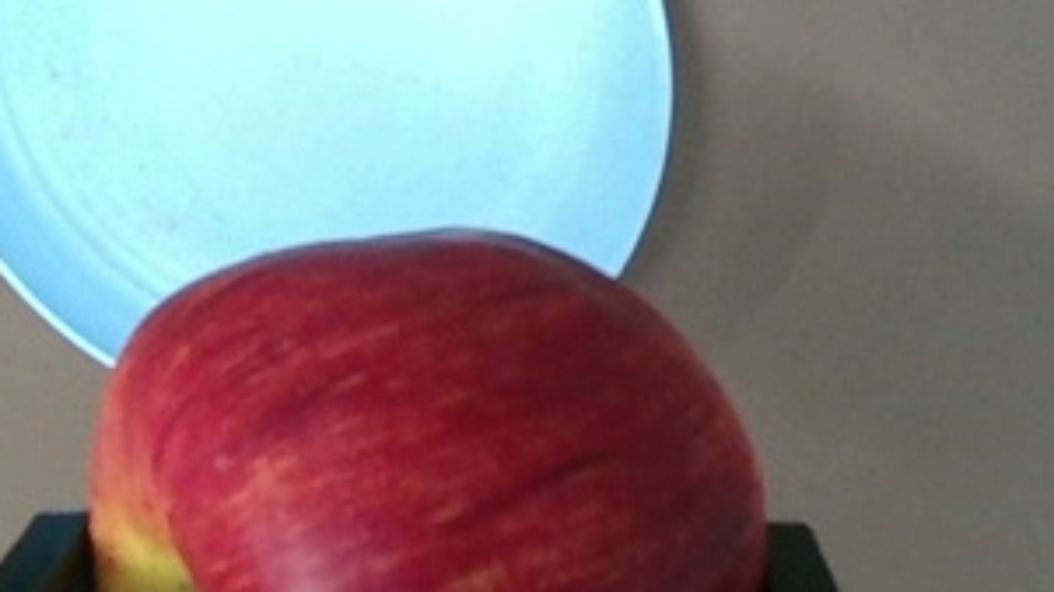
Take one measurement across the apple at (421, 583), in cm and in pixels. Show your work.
True size: about 6.8 cm
Opposite edges: (96, 583), (761, 583)
Size in pixels = 761 - 96 = 665 px
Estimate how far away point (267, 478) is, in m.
0.119
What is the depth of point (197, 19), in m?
0.363
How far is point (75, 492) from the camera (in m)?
0.428
